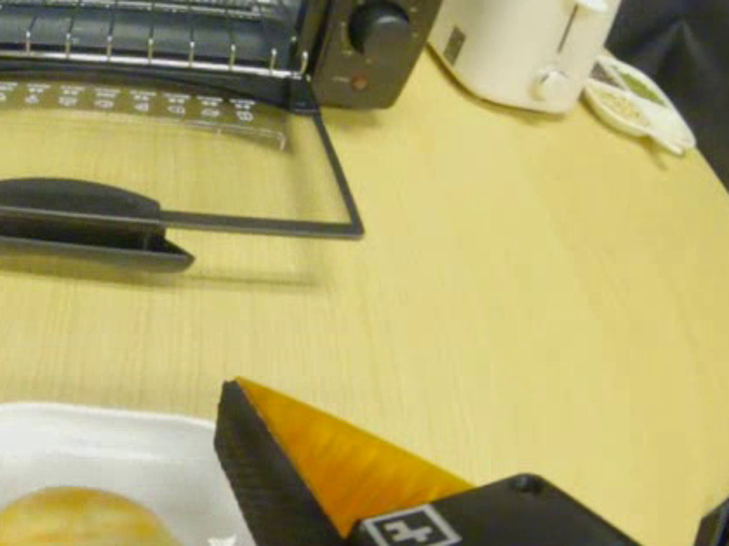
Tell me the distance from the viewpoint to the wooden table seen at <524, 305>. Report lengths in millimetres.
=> 294 mm
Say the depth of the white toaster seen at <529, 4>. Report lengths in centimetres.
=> 33.4 cm
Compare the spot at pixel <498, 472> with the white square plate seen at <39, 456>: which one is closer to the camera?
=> The white square plate seen at <39, 456>
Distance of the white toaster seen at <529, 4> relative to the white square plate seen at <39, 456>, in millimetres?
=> 397 mm
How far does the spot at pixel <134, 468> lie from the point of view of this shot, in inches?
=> 6.8 in
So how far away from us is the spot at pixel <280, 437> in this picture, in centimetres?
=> 12.6 cm
